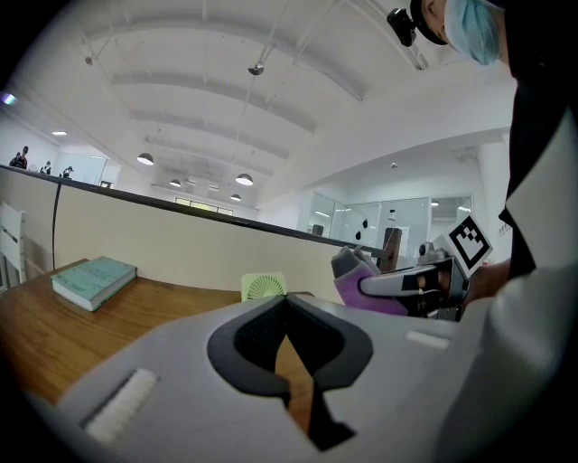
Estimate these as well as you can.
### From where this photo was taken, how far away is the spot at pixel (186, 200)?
4.83 m.

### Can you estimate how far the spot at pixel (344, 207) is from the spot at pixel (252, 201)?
About 3.87 m.

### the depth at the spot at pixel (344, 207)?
It's about 4.46 m away.

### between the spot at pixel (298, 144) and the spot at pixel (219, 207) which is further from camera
Probably the spot at pixel (219, 207).

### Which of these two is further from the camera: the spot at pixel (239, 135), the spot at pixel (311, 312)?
Farther: the spot at pixel (239, 135)

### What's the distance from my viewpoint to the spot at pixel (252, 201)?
Somewhere near 5.93 m.

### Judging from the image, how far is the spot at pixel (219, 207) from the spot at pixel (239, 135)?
Approximately 3.16 m.

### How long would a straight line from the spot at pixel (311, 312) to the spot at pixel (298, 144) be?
Close to 4.29 m.

